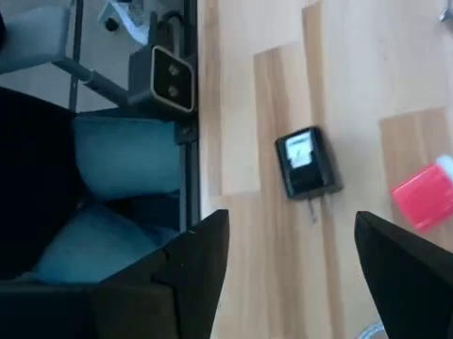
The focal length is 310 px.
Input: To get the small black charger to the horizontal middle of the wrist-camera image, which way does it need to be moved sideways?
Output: left
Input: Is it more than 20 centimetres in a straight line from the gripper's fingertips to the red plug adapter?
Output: nope
